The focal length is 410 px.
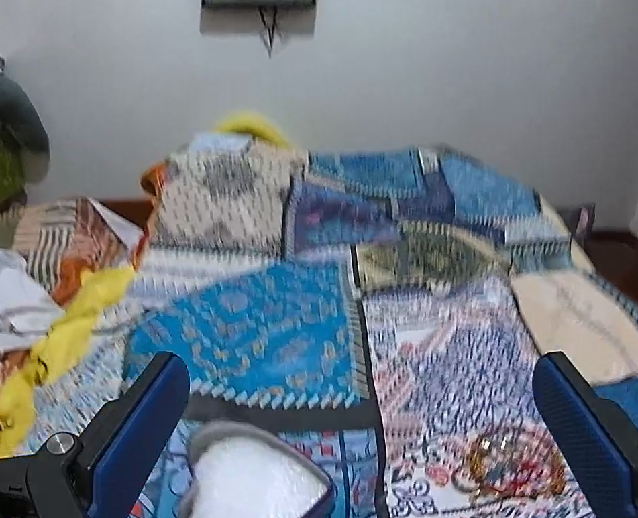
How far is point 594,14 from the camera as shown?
1.30 m

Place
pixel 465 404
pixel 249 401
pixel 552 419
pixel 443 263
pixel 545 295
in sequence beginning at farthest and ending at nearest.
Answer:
pixel 443 263 → pixel 545 295 → pixel 249 401 → pixel 465 404 → pixel 552 419

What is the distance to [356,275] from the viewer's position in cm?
54.1

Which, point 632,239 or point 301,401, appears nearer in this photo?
point 301,401

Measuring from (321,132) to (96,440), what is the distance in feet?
5.14

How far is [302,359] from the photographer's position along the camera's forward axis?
14.59 inches

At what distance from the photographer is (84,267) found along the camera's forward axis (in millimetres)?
856

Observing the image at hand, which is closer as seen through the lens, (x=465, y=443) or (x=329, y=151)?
(x=465, y=443)

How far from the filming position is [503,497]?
0.21m

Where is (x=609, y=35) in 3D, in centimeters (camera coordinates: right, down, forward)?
(132.0, -103.6, 134.3)

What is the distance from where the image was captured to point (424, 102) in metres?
1.51

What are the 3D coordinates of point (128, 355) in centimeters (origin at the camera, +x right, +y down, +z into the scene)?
(-17.8, 9.0, 34.7)

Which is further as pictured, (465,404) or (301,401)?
(301,401)

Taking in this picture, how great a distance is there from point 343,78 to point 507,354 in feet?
4.44

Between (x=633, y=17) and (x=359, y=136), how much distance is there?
4.985 feet

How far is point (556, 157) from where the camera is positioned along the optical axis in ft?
5.45

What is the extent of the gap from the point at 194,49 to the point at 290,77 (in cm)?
38.2

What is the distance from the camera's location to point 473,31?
1357 mm

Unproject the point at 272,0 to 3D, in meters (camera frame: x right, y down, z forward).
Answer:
(-0.178, -0.874, 1.201)

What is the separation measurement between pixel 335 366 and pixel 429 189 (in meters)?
0.58

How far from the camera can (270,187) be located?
71.9cm

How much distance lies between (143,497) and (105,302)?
1.185ft

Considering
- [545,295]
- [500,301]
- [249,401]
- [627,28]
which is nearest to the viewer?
[249,401]
